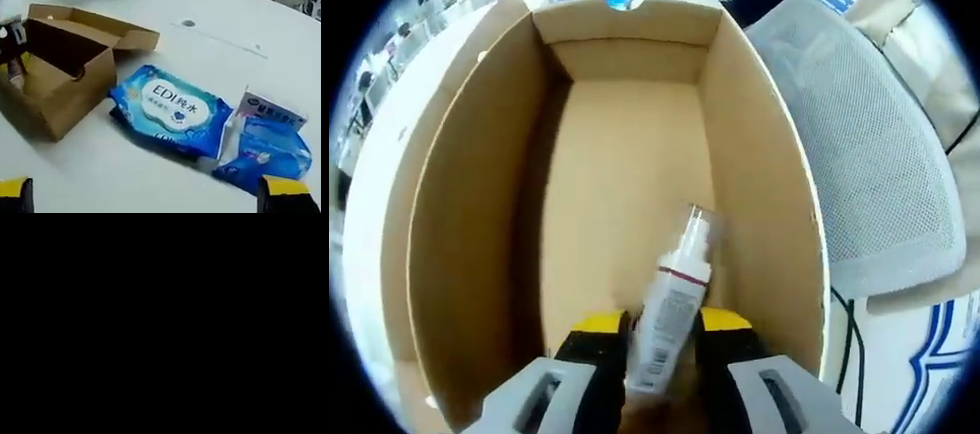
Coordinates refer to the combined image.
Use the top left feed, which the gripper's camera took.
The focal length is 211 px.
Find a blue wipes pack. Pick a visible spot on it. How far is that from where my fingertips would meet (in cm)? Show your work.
Where the fingertips would meet: at (161, 174), depth: about 12.8 cm
Blue wipes pack: at (169, 107), depth: about 31.1 cm
Ahead = object depth - fingertip depth = 31.1 - 12.8 = 18.3 cm
Right of the fingertips: about 2.6 cm
Down from the fingertips: about -2.7 cm
Total distance = sqrt(ahead^2 + right^2 + down^2) = sqrt(18.3^2 + 2.6^2 + (-2.7)^2) = 18.7 cm
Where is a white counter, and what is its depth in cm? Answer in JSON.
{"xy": [153, 202], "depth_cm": 24.0}
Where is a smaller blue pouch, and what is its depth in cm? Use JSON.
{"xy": [264, 151], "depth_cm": 22.7}
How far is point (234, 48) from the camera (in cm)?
50.1
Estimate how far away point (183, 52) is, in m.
0.481
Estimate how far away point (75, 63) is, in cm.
41.7
